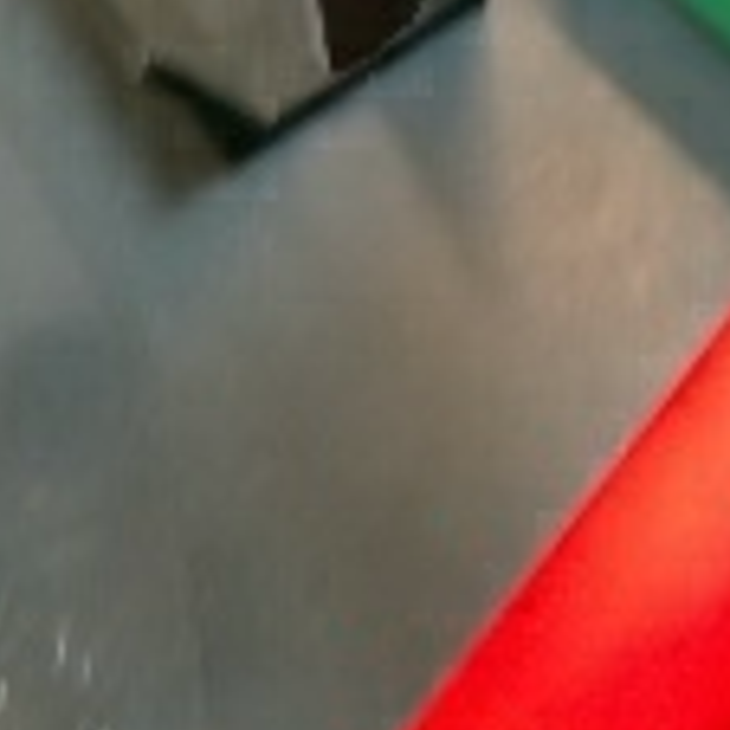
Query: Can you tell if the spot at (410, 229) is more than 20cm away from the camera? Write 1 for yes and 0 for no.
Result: 1
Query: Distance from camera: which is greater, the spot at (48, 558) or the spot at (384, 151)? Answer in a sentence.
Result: Given the spot at (48, 558) and the spot at (384, 151), the farther one from the lens is the spot at (384, 151).
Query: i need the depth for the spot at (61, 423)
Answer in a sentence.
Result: From the viewpoint of this photo, the spot at (61, 423) is 25.0cm away.
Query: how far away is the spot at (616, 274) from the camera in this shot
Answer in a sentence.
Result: Looking through the camera, the spot at (616, 274) is about 24.9cm away.
